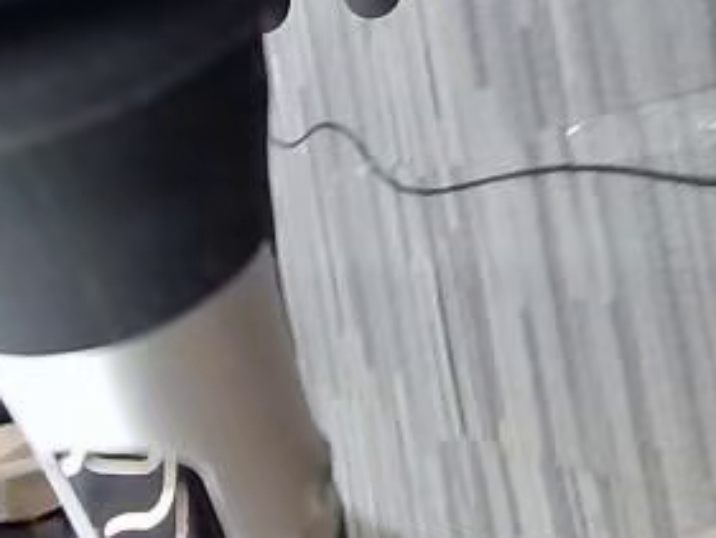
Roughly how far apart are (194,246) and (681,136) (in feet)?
2.904

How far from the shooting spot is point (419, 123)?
127.0cm

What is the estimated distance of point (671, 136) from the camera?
86.9 centimetres

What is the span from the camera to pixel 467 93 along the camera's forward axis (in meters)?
1.147

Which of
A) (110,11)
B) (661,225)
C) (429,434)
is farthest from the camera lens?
(429,434)

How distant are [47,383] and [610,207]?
3.145 feet

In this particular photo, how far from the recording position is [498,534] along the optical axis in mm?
1302

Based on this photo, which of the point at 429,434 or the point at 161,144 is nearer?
the point at 161,144

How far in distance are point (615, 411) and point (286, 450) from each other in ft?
3.327

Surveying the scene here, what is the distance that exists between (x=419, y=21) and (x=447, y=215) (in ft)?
1.032

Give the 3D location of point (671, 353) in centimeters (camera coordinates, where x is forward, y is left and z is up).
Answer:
(93.6, -35.5, -9.2)

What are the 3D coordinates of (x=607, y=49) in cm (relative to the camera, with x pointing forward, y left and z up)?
(91.5, -29.2, 26.0)

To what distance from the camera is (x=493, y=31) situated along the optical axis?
1.076m

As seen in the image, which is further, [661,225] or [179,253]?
[661,225]

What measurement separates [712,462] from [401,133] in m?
0.675

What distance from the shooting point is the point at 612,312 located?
0.996 metres

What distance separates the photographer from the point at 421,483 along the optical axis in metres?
1.482

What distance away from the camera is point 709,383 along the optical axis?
0.904 metres

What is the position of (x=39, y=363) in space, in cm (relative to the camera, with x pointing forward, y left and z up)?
(6.7, 2.8, -0.8)

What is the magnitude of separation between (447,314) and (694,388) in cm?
45.3

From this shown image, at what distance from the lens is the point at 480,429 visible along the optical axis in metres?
1.290

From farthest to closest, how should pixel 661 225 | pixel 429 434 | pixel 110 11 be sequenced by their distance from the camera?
pixel 429 434
pixel 661 225
pixel 110 11
